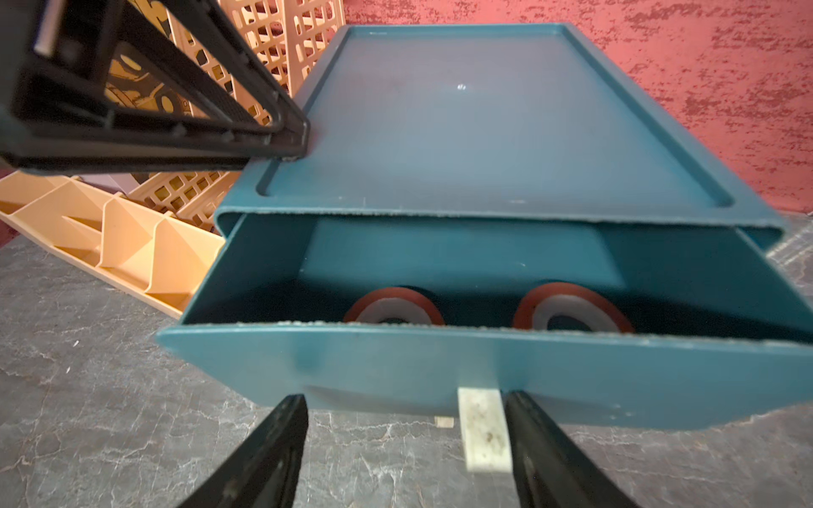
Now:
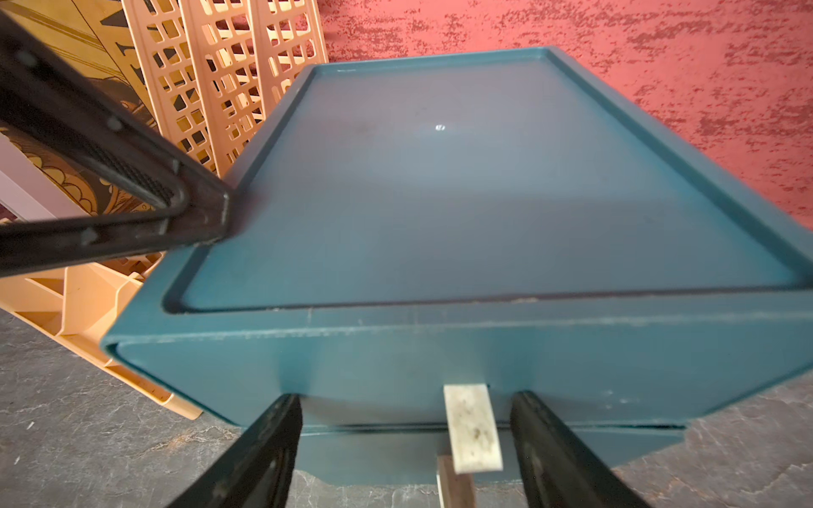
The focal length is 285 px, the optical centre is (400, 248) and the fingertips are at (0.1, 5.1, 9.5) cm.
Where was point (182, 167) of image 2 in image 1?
[279, 98]
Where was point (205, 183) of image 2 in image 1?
[292, 113]
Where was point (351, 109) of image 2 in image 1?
[382, 66]
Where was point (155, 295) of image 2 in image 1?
[250, 184]
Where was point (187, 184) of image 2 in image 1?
[282, 111]
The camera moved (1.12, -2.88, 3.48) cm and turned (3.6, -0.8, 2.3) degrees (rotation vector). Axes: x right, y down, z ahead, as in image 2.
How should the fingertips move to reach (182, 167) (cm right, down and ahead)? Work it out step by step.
In image 1: (279, 98)
Lens distortion: small
Without the rotation = (279, 98) rotated by (-3.6, 0.8, -2.3) degrees = (282, 126)
Parallax in x = 282 - 182 = 100 px
Pixels from centre = 282 - 400 = -118 px
Depth = (focal length · move right - pixels from centre · move ahead) / parallax = (285 · 1.12 - (-118) · 3.48) / 100 = (319.2 - (-410.64)) / 100 = 729.84 / 100 = 7.3 cm
Right of the camera ≈ -5.6 cm
Down from the camera ≈ -1.9 cm
Offset = (right, down, depth) - fingertips = (-5.6, -1.9, 7.3) - (0.1, 5.1, 9.5) = (-5.7, -7.0, -2.2) cm
Is that point where the fingertips would close? no
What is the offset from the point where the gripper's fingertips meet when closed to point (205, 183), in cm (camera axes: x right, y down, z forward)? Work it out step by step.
In image 1: (292, 113)
Lens distortion: small
Without the rotation = (292, 113) rotated by (-3.6, 0.8, -2.3) degrees = (295, 139)
Parallax in x = 295 - 205 = 90 px
Pixels from centre = 295 - 400 = -105 px
Depth = (focal length · move right - pixels from centre · move ahead) / parallax = (285 · 1.12 - (-105) · 3.48) / 90 = (319.2 - (-365.4)) / 90 = 684.6 / 90 = 7.6 cm
Right of the camera = (x - centre x) · depth / focal length = (205 - 400) · 7.6 / 285 = -5.2 cm
Down from the camera = (y - centre y) · depth / focal length = (183 - 248) · 7.6 / 285 = -1.7 cm
Offset = (right, down, depth) - fingertips = (-5.2, -1.7, 7.6) - (0.1, 5.1, 9.5) = (-5.3, -6.8, -1.9) cm
Is that point where the fingertips would close? no
